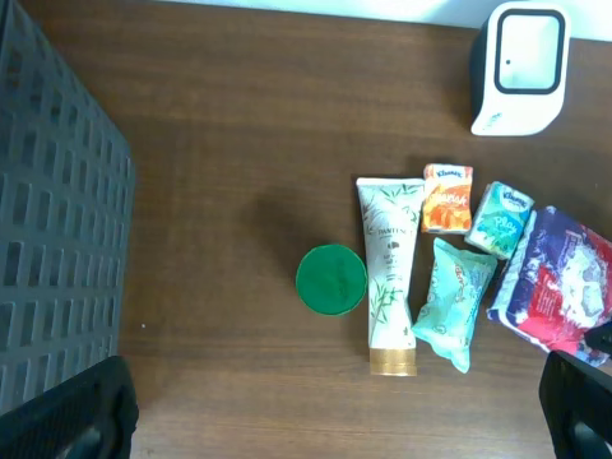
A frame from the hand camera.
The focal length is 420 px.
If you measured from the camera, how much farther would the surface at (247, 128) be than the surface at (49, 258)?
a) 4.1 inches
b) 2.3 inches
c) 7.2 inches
c)
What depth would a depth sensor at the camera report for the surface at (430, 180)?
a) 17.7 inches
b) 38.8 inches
a)
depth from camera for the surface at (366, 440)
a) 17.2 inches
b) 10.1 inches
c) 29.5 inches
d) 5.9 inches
a)
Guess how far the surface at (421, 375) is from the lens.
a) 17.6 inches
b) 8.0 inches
a)
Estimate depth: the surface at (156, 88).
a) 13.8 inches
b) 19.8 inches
b)
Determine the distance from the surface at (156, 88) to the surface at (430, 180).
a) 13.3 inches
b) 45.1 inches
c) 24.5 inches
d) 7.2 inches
a)
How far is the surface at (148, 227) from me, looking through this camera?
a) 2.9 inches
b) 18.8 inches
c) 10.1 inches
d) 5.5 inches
b)
